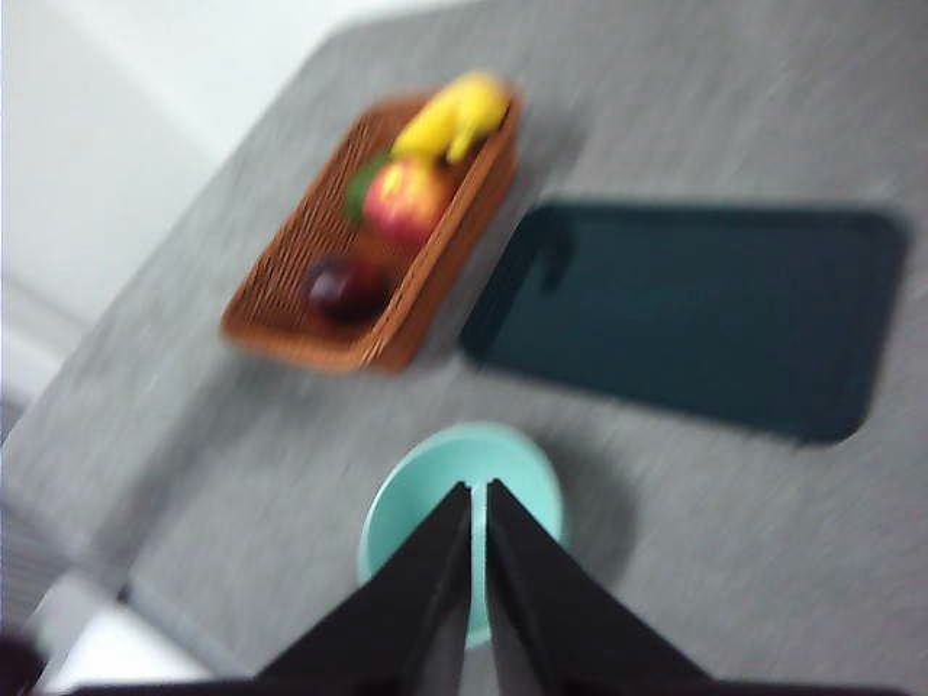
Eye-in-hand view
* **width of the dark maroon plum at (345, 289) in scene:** 7 cm
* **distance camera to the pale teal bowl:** 39 cm
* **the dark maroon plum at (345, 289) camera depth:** 52 cm
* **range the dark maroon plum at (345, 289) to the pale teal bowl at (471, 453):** 20 cm
